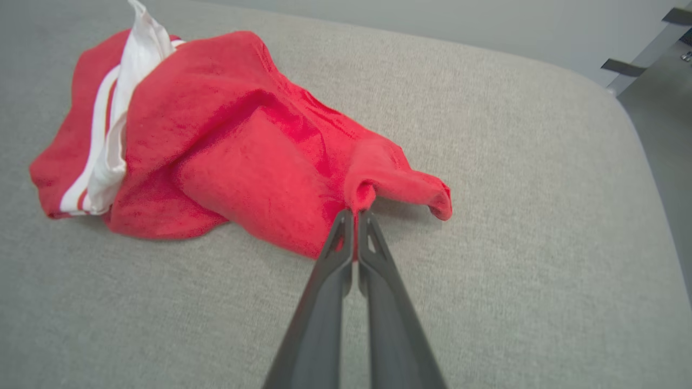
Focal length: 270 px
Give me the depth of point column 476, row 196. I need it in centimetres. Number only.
21.3
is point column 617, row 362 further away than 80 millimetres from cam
yes
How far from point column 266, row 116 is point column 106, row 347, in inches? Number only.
7.1
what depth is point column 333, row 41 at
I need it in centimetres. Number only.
30.7
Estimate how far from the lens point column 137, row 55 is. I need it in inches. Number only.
6.2
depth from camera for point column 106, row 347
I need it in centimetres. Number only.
16.2
